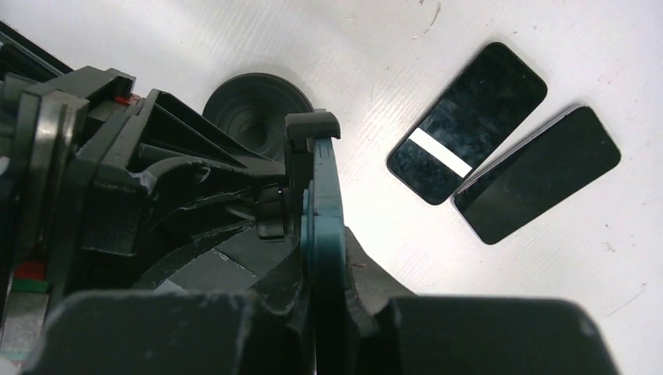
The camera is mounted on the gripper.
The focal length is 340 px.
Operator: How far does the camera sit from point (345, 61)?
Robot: 11.9 in
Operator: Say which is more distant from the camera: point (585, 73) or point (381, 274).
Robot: Point (585, 73)
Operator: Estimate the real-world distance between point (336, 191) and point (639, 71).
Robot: 13.5 in
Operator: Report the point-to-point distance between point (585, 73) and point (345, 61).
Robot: 8.4 in
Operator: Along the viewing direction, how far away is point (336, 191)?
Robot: 4.0 in
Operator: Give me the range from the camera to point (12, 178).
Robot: 2.8 in
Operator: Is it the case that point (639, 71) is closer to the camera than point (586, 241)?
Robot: Yep
